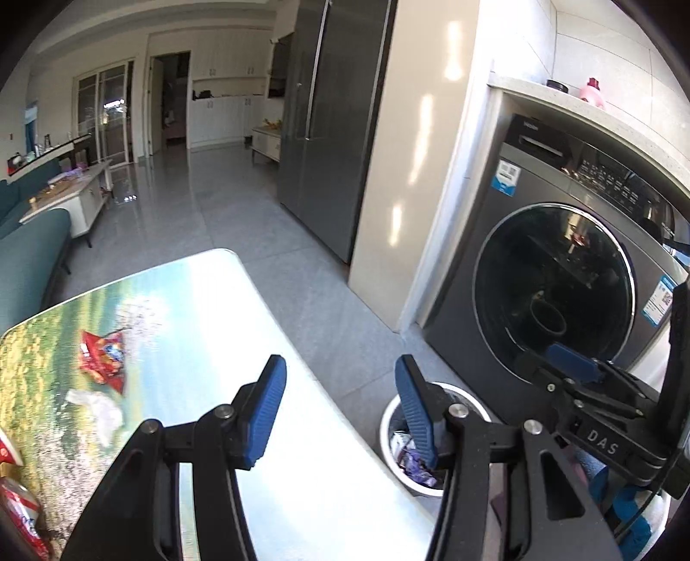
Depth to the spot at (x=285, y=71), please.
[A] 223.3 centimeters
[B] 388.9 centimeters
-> [A] 223.3 centimeters
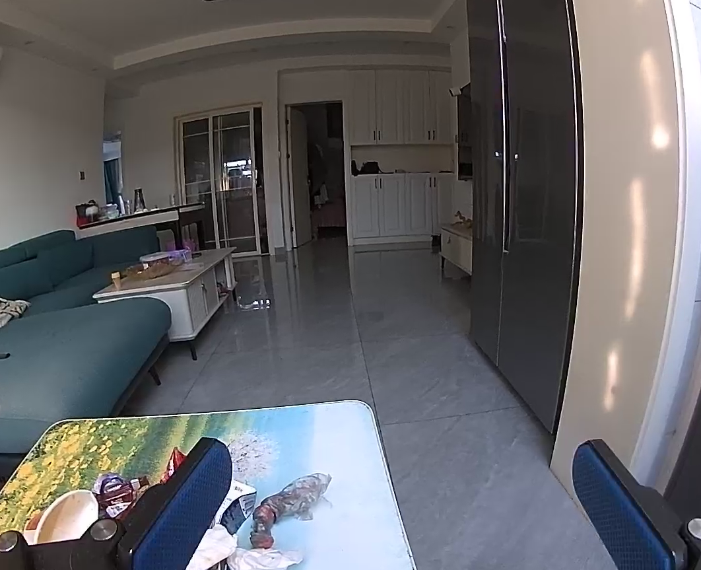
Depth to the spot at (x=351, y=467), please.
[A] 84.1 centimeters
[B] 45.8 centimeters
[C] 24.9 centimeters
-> [B] 45.8 centimeters
